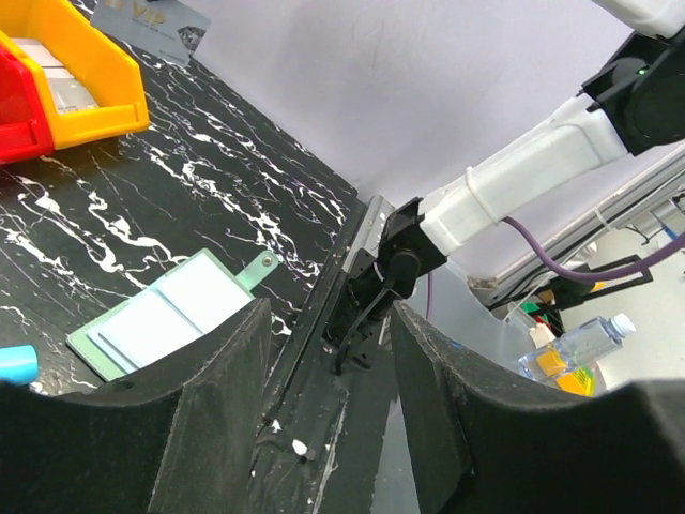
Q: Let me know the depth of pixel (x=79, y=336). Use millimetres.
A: 315 mm, roughly.
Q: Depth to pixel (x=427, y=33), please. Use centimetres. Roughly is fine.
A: Close to 62 cm.
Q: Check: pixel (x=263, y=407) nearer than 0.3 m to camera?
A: Nope
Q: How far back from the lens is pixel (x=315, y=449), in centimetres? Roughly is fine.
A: That's 38 cm.
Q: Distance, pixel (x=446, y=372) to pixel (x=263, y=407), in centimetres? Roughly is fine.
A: I get 33 cm.
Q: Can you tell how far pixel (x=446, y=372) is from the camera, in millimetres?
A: 83 mm from the camera.
